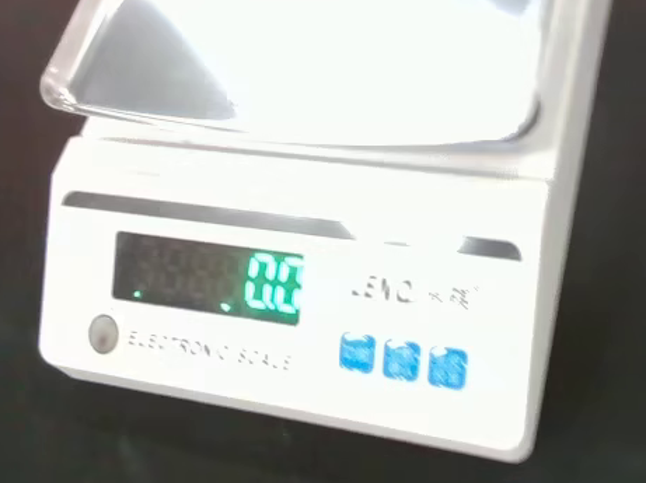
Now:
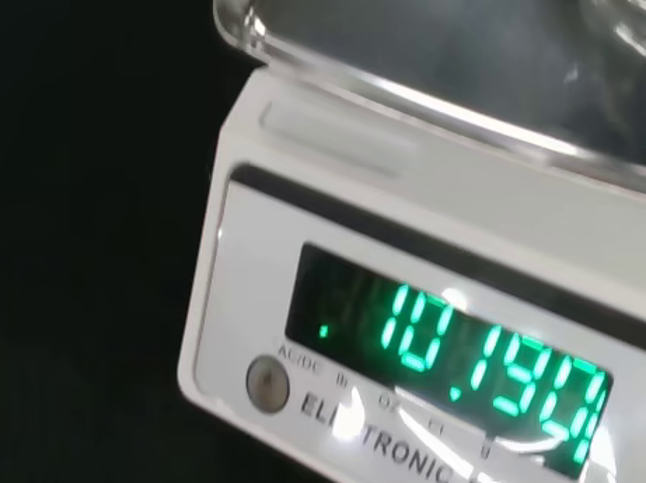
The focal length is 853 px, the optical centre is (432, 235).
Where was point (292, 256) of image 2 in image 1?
[110, 243]
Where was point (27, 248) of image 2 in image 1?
out of view
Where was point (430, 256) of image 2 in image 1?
[195, 219]
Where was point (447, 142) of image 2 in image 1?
[196, 154]
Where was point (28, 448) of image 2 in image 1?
out of view
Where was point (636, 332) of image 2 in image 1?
[312, 228]
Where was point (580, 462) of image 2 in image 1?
[297, 313]
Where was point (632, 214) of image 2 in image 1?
[302, 169]
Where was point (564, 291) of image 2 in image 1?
[271, 217]
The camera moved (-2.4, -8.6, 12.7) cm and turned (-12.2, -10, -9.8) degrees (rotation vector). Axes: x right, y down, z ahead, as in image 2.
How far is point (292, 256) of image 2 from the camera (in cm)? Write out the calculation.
Same point in image 1: (110, 243)
Lens distortion: small
Without the rotation = (110, 243) rotated by (12.2, 10, 9.8) degrees = (283, 22)
Shift in y = 22 - 256 = -234 px
Pixels from centre = 22 - 235 = -213 px
Depth = (focal length * move down - pixels from centre * move ahead) / shift = (853 * (-8.6) - (-213) * 12.7) / (-234) = (-7335.8 - (-2705.1)) / (-234) = -4630.7 / (-234) = 19.8 cm
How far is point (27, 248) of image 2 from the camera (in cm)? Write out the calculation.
Same point in image 1: out of view, so can't triangulate
Depth: about 27.8 cm
